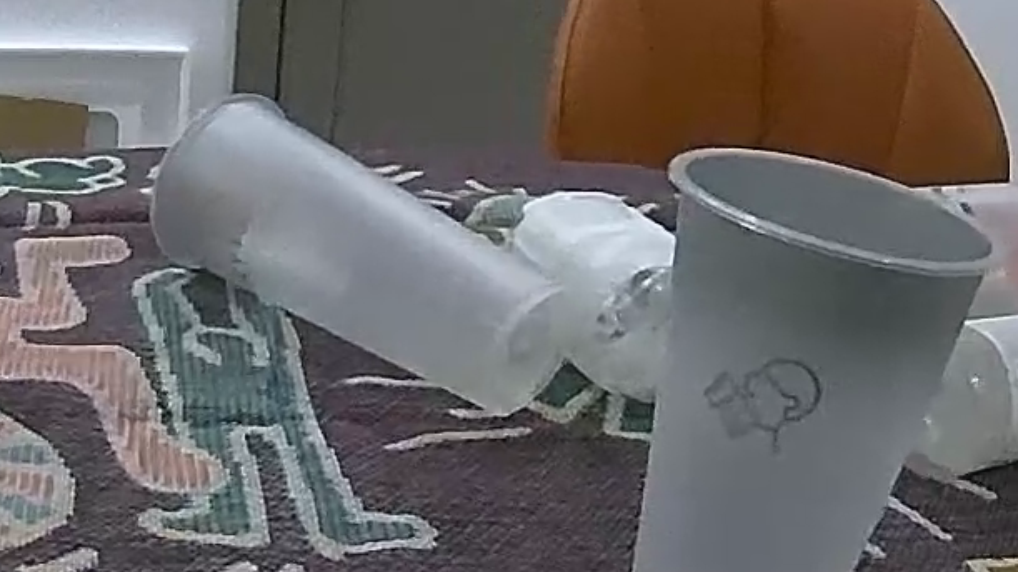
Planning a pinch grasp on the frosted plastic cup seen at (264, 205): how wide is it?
Best guess: 65 mm.
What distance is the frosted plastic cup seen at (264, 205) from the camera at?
Its depth is about 506 mm.
